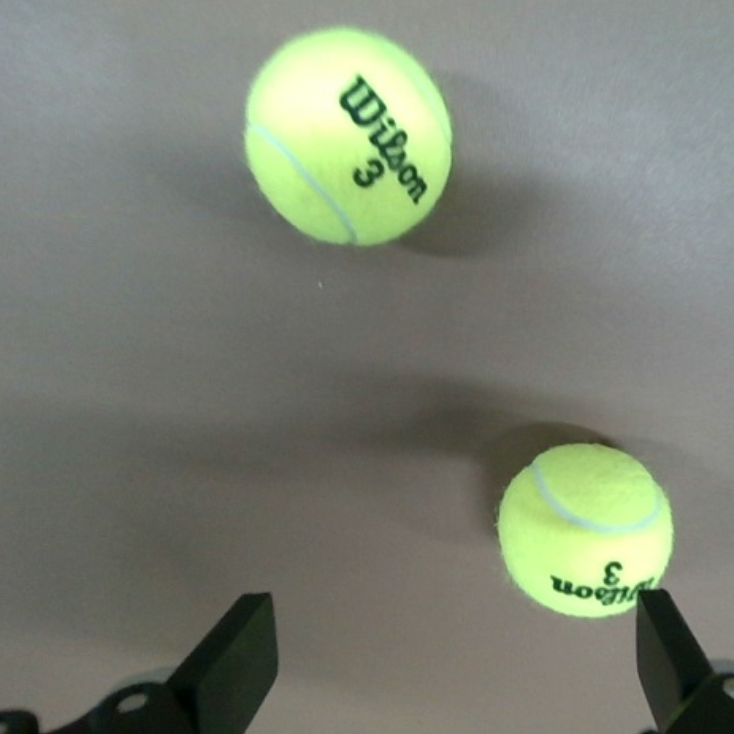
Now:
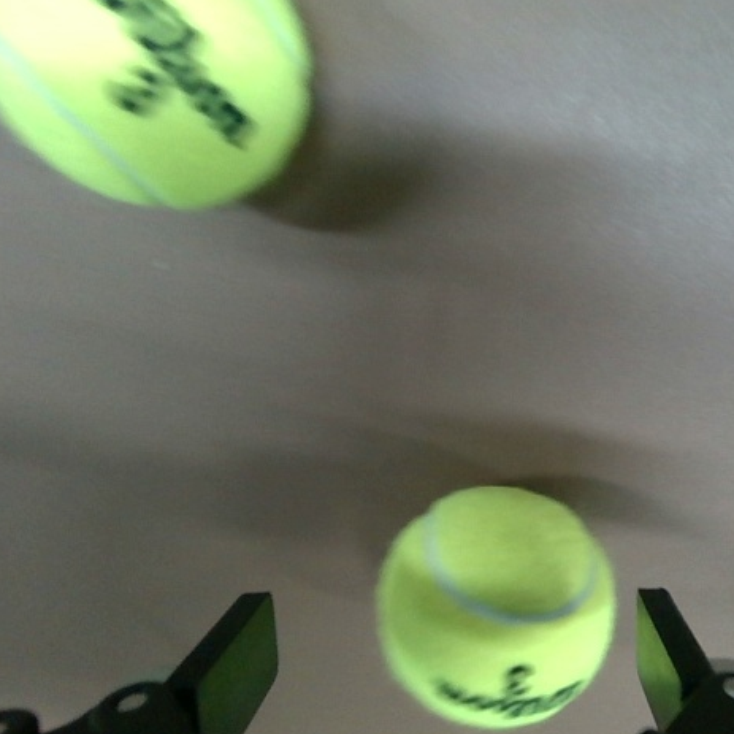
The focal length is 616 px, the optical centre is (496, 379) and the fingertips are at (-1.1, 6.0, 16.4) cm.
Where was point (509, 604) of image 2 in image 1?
[605, 519]
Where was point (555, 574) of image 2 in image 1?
[634, 499]
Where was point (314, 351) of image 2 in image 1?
[438, 348]
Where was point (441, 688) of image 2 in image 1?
[554, 585]
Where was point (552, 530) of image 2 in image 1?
[629, 469]
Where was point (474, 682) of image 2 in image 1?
[580, 576]
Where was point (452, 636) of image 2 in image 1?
[562, 544]
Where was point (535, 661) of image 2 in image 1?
[623, 560]
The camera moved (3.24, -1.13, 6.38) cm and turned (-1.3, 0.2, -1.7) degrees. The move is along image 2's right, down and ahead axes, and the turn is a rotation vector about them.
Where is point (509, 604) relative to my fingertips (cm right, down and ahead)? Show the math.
Match in image 1: (605, 519)
Lens distortion: small
Corrected for the turn = (605, 519) rotated by (1.3, -0.2, 1.7) degrees = (598, 507)
Parallax in y = 507 − 604 = -97 px
Pixels from centre = 507 − 379 = 128 px
Depth = (focal length × move down − pixels from centre × move ahead) / parallax = (616 × (-1.13) − 128 × 6.38) / (-97) = (-696.08 − 816.64) / (-97) = -1512.72 / (-97) = 15.6 cm
Right of the camera = (x − centre x) × depth / focal length = (509 − 496) × 15.6 / 616 = 0.3 cm
Down from the camera = (y − centre y) × depth / focal length = (604 − 379) × 15.6 / 616 = 5.7 cm
From the fingertips = (right, down, depth) − fingertips = (0.3, 5.7, 15.6) − (-1.1, 6.0, 16.4) = (1.4, -0.3, -0.8) cm
Between the fingers? yes
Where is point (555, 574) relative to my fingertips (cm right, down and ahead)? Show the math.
Match in image 1: (634, 499)
Lens distortion: small
Corrected for the turn = (634, 499) rotated by (1.3, -0.2, 1.7) degrees = (628, 488)
Parallax in y = 488 − 574 = -86 px
Pixels from centre = 488 − 379 = 109 px
Depth = (focal length × move down − pixels from centre × move ahead) / parallax = (616 × (-1.13) − 109 × 6.38) / (-86) = (-696.08 − 695.42) / (-86) = -1391.5 / (-86) = 16.2 cm
Right of the camera = (x − centre x) × depth / focal length = (555 − 496) × 16.2 / 616 = 1.6 cm
Down from the camera = (y − centre y) × depth / focal length = (574 − 379) × 16.2 / 616 = 5.1 cm
From the fingertips = (right, down, depth) − fingertips = (1.6, 5.1, 16.2) − (-1.1, 6.0, 16.4) = (2.7, -0.9, -0.2) cm
Between the fingers? maybe
